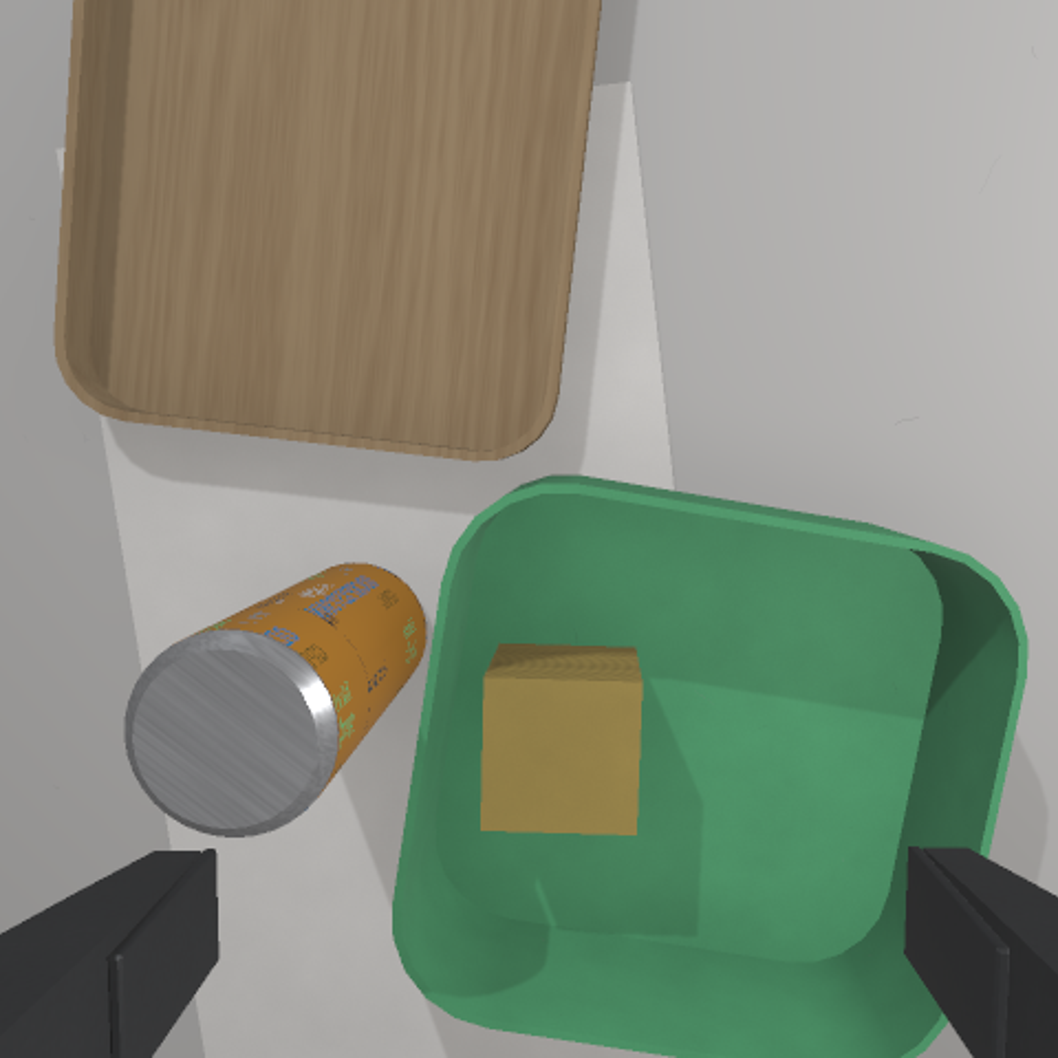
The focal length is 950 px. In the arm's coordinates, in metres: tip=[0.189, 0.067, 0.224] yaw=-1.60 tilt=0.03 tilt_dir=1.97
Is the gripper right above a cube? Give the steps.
Cube: at (560, 739)
Where the gripper would land: (584, 598)
Gap right in the picture: about -0.007 m
Gap up in the picture: about -0.038 m
Picture right, in the arm's axes = (cos(yaw), sin(yaw)) = (cos(-1.60), sin(-1.60)) = (-0.029, -1.000)
Picture up, in the arm's axes = (-sin(yaw), cos(yaw)) = (1.000, -0.029)
Move = gap right * picture right + gap up * picture up = -0.007 * (-0.029, -1.000) + (-0.038) * (1.000, -0.029) = (-0.038, 0.008) m
Target = tip + move = (0.189, 0.067) + (-0.038, 0.008) = (0.151, 0.075) m
Distance to move = sqrt((-0.038)^2 + 0.008^2) = 0.039 m
Lined up (within 0.02 m)? 0.039 >= 0.02, so no
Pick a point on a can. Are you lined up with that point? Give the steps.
Can: at (272, 699)
Where the gripper would land: (584, 598)
Gap right in the picture: about -0.075 m
Gap up in the picture: about -0.003 m
Picture right, in the arm's axes = (cos(yaw), sin(yaw)) = (cos(-1.60), sin(-1.60)) = (-0.029, -1.000)
Picture up, in the arm's axes = (-sin(yaw), cos(yaw)) = (1.000, -0.029)
Move = gap right * picture right + gap up * picture up = -0.075 * (-0.029, -1.000) + (-0.003) * (1.000, -0.029) = (-0.001, 0.075) m
Target = tip + move = (0.189, 0.067) + (-0.001, 0.075) = (0.188, 0.142) m
Distance to move = sqrt((-0.001)^2 + 0.075^2) = 0.075 m
Lined up (within 0.02 m)? 0.075 >= 0.02, so no
